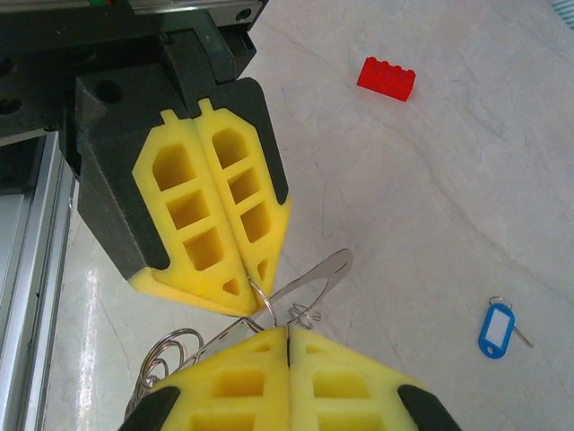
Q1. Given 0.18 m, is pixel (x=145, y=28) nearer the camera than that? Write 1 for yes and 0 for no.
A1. 1

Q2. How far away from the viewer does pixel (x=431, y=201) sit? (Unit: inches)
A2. Approximately 14.0 in.

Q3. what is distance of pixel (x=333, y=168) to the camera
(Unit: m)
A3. Approximately 0.362 m.

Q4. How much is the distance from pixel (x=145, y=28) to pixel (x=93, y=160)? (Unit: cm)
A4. Approximately 3.7 cm.

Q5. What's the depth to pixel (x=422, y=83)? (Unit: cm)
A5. Approximately 44.7 cm.

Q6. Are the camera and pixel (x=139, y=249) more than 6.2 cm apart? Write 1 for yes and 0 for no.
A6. 1

